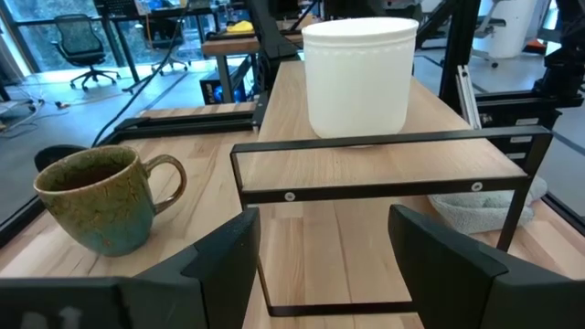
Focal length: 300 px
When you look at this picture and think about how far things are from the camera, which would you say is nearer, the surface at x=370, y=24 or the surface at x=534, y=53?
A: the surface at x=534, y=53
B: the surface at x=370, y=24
B
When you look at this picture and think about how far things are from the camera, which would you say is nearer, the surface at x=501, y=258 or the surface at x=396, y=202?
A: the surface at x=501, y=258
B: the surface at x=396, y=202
A
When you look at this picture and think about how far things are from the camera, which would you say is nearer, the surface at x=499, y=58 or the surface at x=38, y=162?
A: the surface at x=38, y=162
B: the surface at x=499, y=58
A
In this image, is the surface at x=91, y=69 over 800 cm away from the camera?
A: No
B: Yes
A
